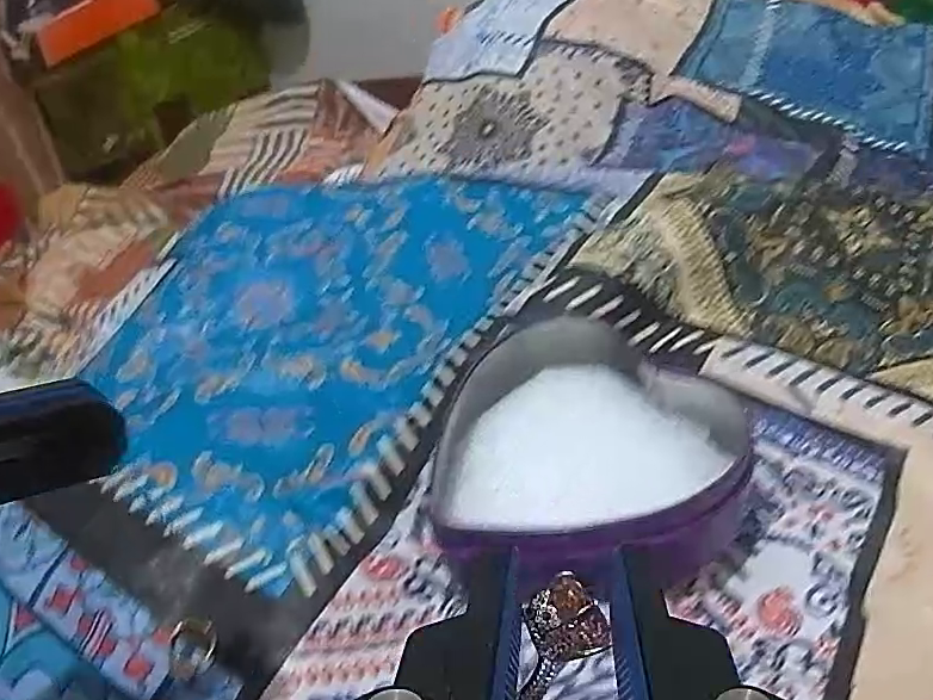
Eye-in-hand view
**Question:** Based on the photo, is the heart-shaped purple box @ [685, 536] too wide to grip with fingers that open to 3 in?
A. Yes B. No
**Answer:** A

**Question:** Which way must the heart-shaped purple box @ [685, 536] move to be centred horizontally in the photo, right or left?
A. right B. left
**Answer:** B

